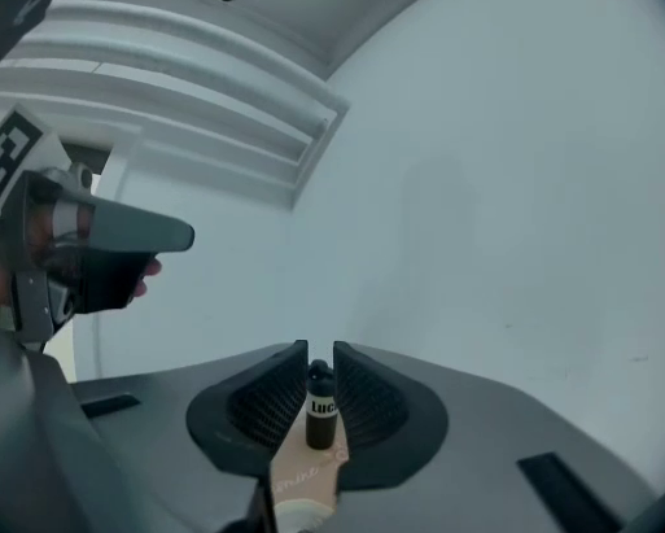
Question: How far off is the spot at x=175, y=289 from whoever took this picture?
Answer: 76.0 cm

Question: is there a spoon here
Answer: No

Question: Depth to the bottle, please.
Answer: 38.1 cm

